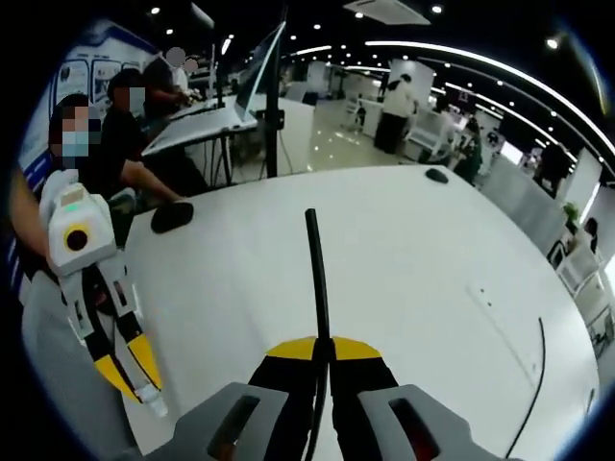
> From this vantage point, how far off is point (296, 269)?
29.5 cm
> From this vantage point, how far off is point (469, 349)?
20.9 cm
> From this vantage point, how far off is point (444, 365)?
19.6 cm
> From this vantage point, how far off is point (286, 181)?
48.0 cm
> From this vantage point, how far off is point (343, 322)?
24.2 cm
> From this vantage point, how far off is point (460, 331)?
23.3 cm
